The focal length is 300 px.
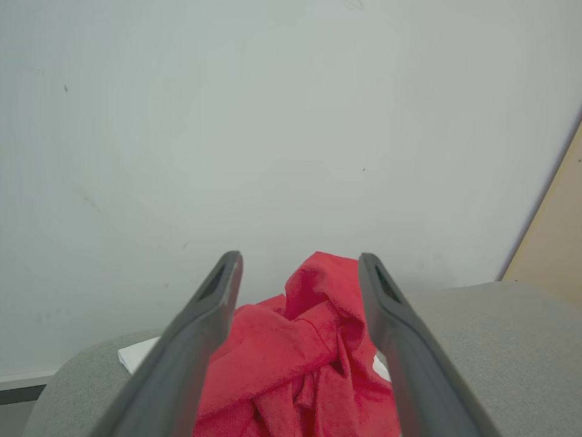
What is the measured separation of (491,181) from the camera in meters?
0.846

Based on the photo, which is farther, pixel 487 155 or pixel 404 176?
pixel 487 155

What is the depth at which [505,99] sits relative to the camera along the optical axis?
737 millimetres

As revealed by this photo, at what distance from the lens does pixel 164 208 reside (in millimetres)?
530

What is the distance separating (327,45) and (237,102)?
0.189 meters

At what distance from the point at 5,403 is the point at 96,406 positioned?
18.62 inches

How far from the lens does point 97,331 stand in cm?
56.2

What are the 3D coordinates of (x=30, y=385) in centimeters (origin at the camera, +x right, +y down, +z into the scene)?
(-50.3, 31.8, 54.2)

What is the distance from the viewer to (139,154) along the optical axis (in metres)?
0.485

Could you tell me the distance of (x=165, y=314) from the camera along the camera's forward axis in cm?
60.4

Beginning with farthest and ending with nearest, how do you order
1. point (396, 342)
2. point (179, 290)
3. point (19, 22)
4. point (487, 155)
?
point (487, 155) → point (179, 290) → point (19, 22) → point (396, 342)

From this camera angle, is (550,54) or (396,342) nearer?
(396,342)

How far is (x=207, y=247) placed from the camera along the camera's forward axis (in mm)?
588

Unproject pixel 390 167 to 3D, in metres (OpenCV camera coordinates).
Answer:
(0.229, -0.119, 0.685)

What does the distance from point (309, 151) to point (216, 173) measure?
0.185m

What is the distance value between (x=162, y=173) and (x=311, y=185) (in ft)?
0.925

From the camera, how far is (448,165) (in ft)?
2.473

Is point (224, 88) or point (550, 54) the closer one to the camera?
point (224, 88)

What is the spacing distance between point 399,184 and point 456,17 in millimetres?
355

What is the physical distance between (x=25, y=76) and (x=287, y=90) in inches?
14.63

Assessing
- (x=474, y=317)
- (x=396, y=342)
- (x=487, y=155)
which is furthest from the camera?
(x=487, y=155)

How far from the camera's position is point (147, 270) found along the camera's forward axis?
558mm

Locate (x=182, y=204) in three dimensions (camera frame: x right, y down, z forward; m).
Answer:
(-0.194, -0.024, 0.540)
